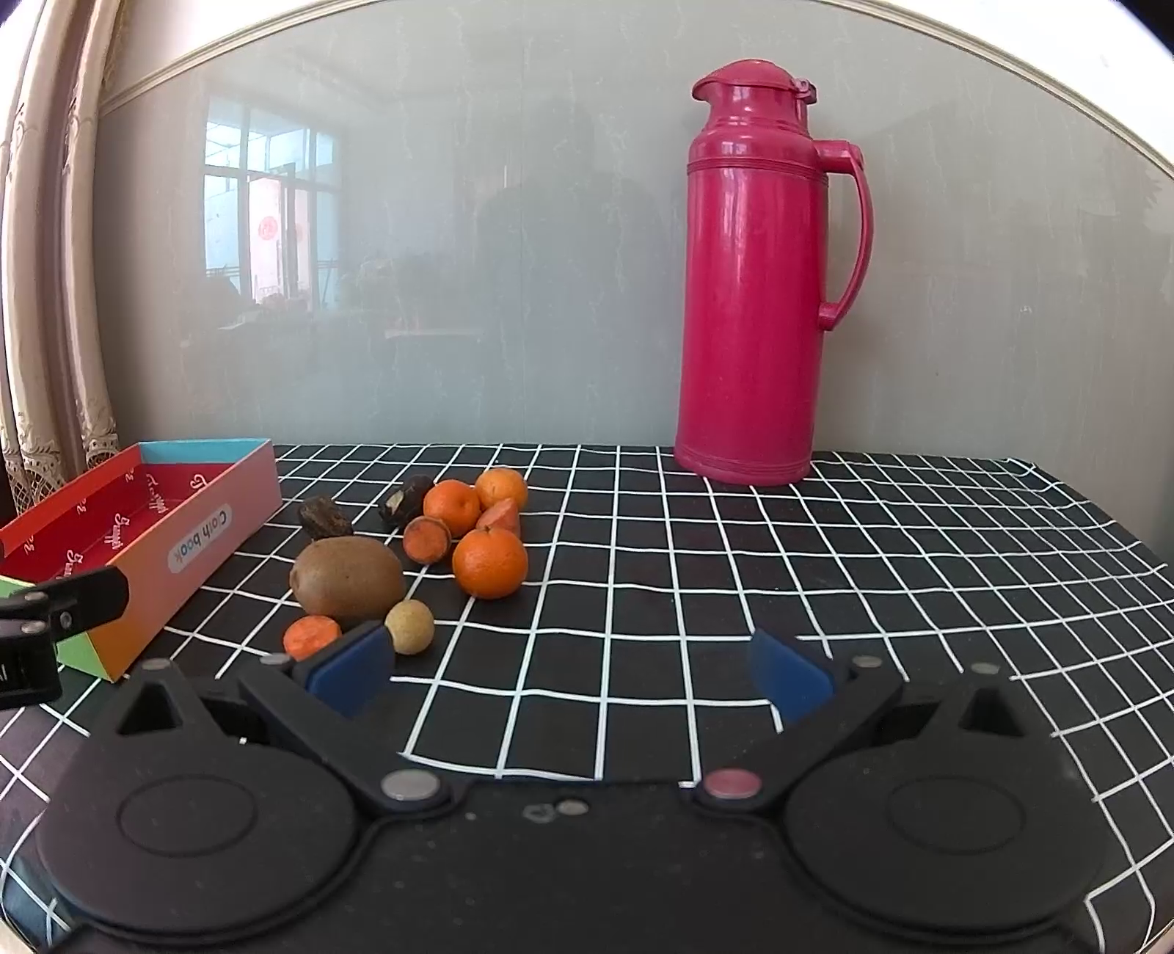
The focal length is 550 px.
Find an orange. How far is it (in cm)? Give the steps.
Location: (491, 561)
Opposite edges: (453, 570), (527, 555)
Size in the image = sqrt((527 - 453)^2 + (570 - 555)^2) = 76 px
Real size: about 4.2 cm
Distance = focal length * real size / size in the image = 550 * 4.2 / 76 = 30.4 cm
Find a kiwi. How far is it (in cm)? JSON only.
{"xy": [344, 577], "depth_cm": 25.4}
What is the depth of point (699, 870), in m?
0.043
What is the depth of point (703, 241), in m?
0.419
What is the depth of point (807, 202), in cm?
37.0
